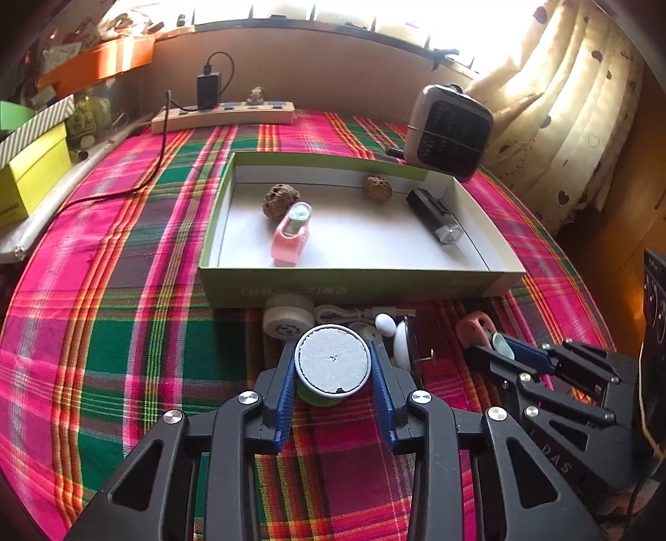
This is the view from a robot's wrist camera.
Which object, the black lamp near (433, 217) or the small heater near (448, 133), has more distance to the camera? The small heater.
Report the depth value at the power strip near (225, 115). Around 32.6 centimetres.
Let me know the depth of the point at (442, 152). Around 29.4 centimetres.
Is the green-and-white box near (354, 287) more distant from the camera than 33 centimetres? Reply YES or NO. NO.
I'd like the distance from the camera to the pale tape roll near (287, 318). Around 12.0 centimetres.
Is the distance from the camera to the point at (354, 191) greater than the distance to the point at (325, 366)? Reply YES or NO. YES.
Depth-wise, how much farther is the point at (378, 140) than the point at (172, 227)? Around 21.5 centimetres.
